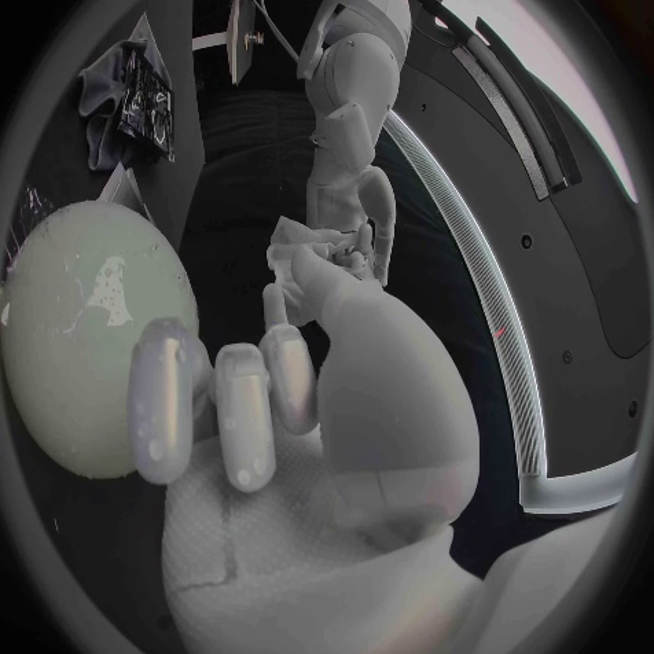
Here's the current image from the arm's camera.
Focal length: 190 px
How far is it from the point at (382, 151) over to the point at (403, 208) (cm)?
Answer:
71.7 cm
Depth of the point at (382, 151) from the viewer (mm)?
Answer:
1354 mm
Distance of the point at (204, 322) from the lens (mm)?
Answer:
565 mm
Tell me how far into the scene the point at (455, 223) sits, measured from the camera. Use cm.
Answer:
109.1 cm
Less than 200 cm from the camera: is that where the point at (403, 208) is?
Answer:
yep
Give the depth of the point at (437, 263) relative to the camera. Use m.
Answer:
0.939 m
